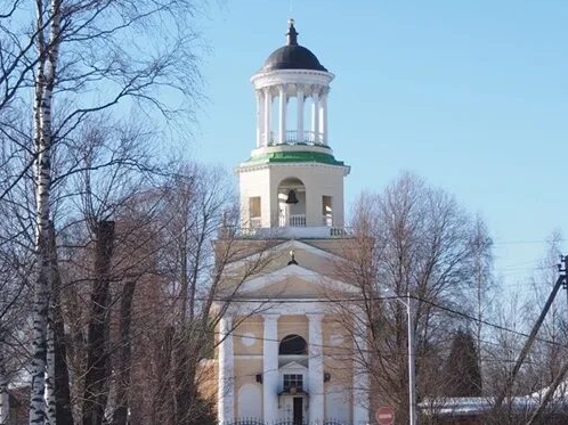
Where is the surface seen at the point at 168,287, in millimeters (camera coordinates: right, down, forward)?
(-3433, 2233, 38154)

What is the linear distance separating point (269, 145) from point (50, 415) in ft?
154

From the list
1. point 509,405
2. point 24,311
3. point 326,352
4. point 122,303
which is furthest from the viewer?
point 326,352

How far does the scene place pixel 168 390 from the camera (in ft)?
108

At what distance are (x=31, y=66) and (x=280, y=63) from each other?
48.8 m

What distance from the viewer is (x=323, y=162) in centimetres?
6864

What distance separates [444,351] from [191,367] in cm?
1723

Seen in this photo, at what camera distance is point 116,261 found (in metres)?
27.4

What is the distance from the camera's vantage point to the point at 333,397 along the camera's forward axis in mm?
66405

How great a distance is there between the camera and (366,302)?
54.7 meters

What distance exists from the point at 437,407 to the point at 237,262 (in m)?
10.4

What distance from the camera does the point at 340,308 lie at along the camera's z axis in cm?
5660

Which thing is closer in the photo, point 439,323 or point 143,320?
point 143,320

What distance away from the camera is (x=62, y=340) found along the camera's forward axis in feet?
80.4

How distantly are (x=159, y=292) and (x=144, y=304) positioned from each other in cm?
279

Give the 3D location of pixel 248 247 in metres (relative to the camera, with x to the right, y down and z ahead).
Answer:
(-1.54, 1.52, 55.23)

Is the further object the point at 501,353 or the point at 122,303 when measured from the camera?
the point at 501,353

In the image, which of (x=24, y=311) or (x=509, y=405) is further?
(x=509, y=405)

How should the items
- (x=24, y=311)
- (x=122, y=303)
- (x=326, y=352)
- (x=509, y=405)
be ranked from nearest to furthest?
(x=24, y=311) → (x=122, y=303) → (x=509, y=405) → (x=326, y=352)

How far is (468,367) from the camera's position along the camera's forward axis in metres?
55.9

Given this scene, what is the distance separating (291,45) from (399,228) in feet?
55.4

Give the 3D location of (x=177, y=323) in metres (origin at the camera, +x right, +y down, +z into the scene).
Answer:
(-3.15, 3.27, 38.03)

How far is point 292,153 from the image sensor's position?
68221 mm
